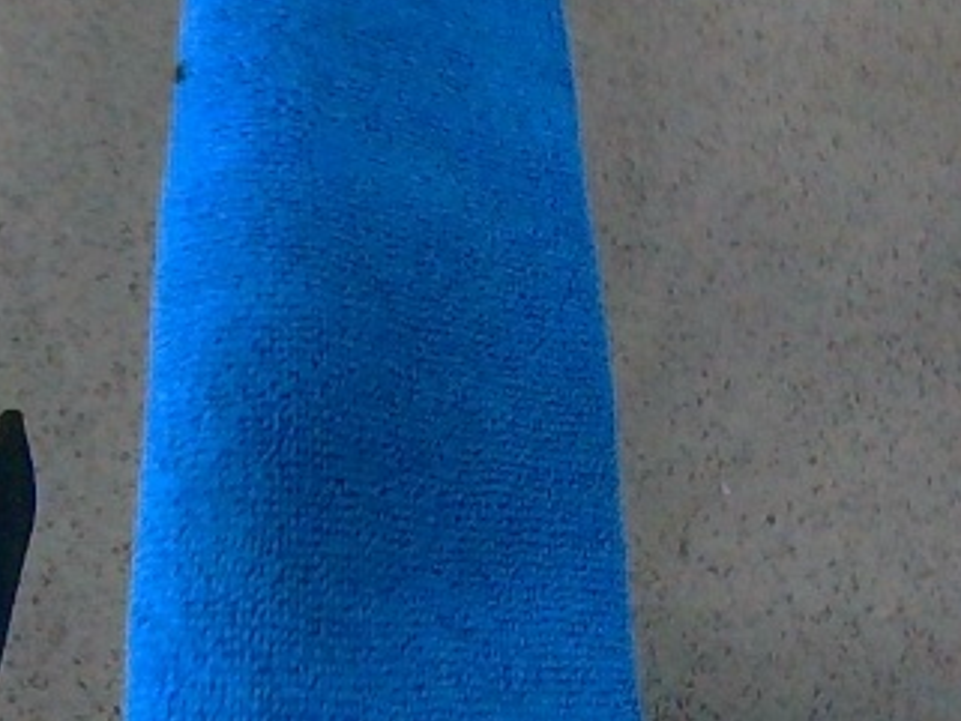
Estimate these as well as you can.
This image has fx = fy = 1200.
Operator: Are my finger tips less than 50 mm off from the blue towel at pixel (384, 713)?
[A] Yes
[B] No
Robot: B
